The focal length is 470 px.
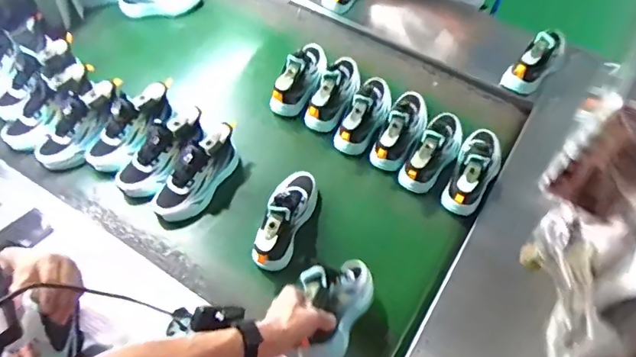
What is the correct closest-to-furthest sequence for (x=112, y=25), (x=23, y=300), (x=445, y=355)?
1. (x=23, y=300)
2. (x=445, y=355)
3. (x=112, y=25)

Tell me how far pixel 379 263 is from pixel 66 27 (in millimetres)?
961

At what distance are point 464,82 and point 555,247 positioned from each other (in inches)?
31.16

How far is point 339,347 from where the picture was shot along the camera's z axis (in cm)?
70.0

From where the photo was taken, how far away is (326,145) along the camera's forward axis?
110.6 cm

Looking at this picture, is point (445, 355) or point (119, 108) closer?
point (445, 355)

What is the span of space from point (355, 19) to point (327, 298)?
84.1cm

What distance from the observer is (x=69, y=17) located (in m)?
1.158

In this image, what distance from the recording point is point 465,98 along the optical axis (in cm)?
114.2

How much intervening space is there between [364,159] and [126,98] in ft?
1.692

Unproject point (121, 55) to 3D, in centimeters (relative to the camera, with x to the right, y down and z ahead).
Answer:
(-50.6, -31.9, 120.9)

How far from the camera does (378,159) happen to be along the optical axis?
38.70 inches

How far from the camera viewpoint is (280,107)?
1.049 metres

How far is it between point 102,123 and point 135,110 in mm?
90

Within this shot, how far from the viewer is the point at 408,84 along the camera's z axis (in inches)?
46.80

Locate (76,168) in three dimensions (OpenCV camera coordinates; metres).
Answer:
(-0.522, -0.021, 1.013)

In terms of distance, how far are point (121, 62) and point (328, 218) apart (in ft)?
2.351

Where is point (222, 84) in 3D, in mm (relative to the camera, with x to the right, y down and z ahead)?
(-313, -310, 1538)

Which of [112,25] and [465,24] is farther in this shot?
[465,24]

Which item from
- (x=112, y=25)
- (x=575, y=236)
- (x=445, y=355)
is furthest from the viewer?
(x=112, y=25)

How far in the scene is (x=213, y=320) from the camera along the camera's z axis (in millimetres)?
569

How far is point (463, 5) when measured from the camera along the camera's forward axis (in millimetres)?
1322
